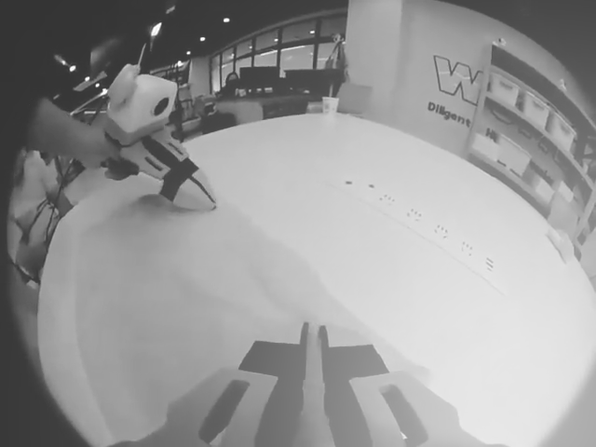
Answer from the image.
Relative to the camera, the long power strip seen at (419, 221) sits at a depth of 8.7 inches.
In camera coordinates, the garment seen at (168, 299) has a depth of 4.8 inches.
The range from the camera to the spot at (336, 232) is 7.8 inches.
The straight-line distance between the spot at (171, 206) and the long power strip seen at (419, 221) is 12.3 inches.
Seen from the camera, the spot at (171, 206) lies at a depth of 8.0 inches.
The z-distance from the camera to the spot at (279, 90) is 83.6 inches.
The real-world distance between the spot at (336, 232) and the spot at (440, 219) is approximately 6.3 inches.
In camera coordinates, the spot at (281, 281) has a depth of 5.6 inches.
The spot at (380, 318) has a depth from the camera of 5.2 inches.
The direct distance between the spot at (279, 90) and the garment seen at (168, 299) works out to 110.9 inches.
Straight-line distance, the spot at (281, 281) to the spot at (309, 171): 8.0 inches.
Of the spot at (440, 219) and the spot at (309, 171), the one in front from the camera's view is the spot at (440, 219).
